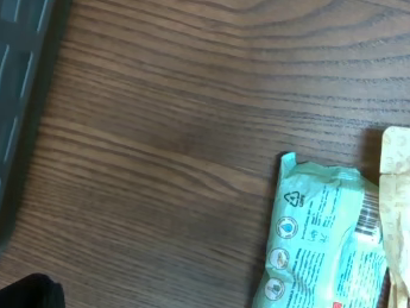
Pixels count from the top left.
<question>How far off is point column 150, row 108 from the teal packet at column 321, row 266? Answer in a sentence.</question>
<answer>Taking depth into account, the teal packet at column 321, row 266 and point column 150, row 108 are 146 millimeters apart.</answer>
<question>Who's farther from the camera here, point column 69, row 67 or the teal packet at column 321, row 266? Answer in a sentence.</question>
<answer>Between the teal packet at column 321, row 266 and point column 69, row 67, the one that lies farther from the camera is point column 69, row 67.</answer>
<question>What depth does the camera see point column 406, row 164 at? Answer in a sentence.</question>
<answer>The z-distance from the camera to point column 406, row 164 is 198 millimeters.</answer>
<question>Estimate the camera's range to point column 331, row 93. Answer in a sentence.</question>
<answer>Point column 331, row 93 has a depth from the camera of 236 millimeters.</answer>
